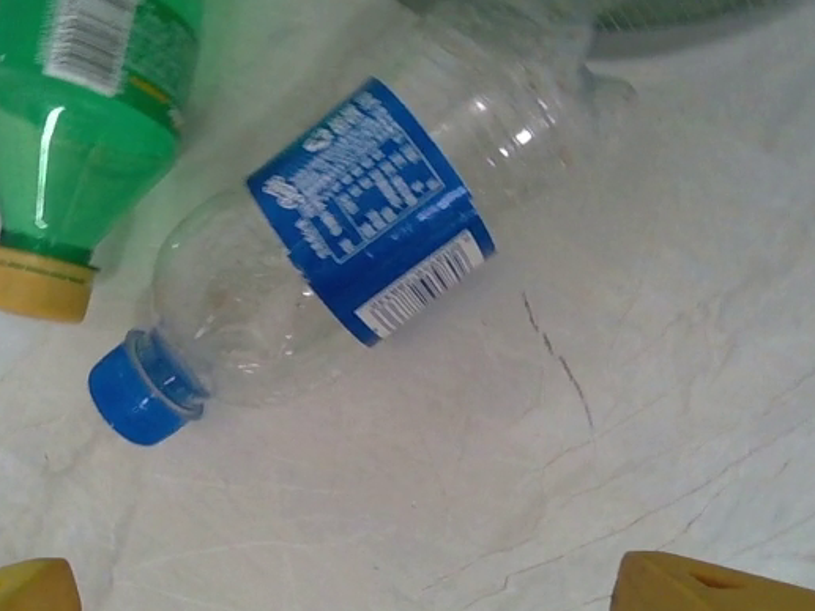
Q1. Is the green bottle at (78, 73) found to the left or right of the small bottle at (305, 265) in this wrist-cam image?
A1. Left.

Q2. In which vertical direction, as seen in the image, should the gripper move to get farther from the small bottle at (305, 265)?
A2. Down.

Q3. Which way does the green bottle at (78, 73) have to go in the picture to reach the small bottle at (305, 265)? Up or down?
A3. Down.

